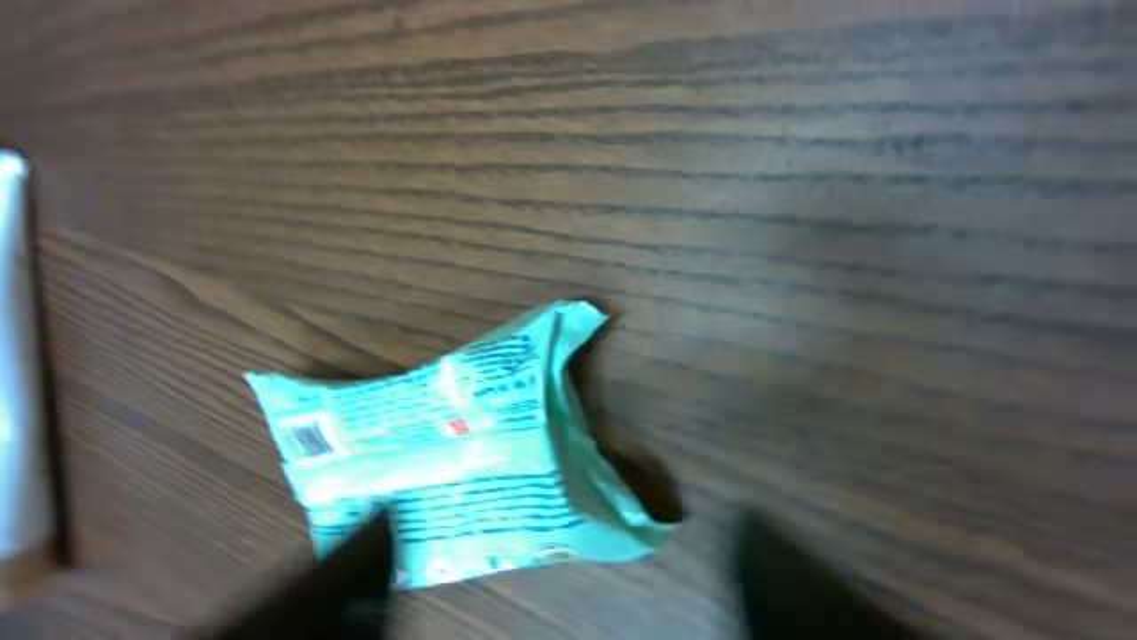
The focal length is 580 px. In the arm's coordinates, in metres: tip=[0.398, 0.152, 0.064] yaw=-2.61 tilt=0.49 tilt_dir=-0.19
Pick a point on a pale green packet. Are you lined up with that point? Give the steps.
Pale green packet: at (452, 443)
Where the gripper would land: (661, 416)
Error right in the image ≈ -0.052 m
Error up in the image ≈ -0.007 m
Image right, in the arm's axes = (cos(yaw), sin(yaw)) = (cos(-2.61), sin(-2.61)) = (-0.862, -0.507)
Image up, in the arm's axes = (-sin(yaw), cos(yaw)) = (0.507, -0.862)
Move = error right × image right + error up × image up = -0.052 × (-0.862, -0.507) + (-0.007) × (0.507, -0.862) = (0.041, 0.032) m
New position = tip + move = (0.398, 0.152) + (0.041, 0.032) = (0.439, 0.184) m
Length of the move = √(0.041² + 0.032²) = 0.052 m
Lined up (within 0.02 m)? 0.052 ≥ 0.02, so no
